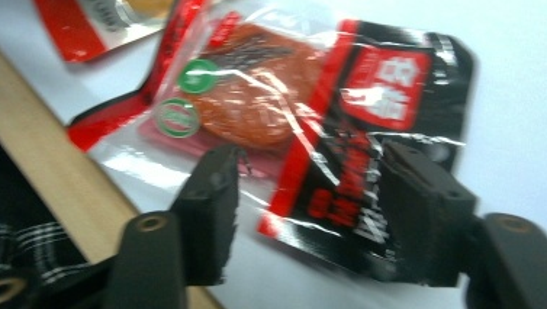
1. Which would the camera see as farther away: the surface at column 539, row 231 or the sleeve at column 3, row 242? Tell me briefly.
The sleeve at column 3, row 242.
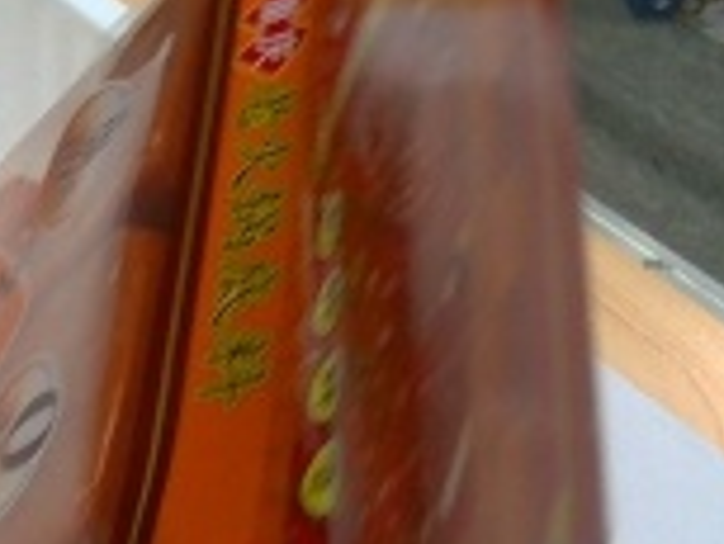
2. Which would the camera see as farther away: the surface at column 608, row 267 or the blurred orange packet at column 276, row 380? Tell me briefly.
The surface at column 608, row 267.
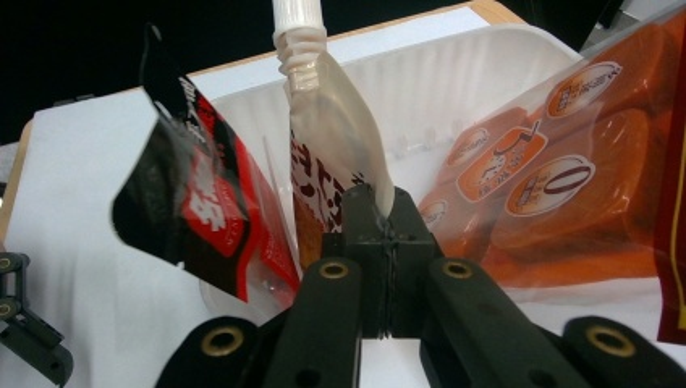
3. Which would the camera see as farther away: the spouted pouch at column 327, row 138 or the surface at column 114, row 118? Tell me briefly.
The surface at column 114, row 118.
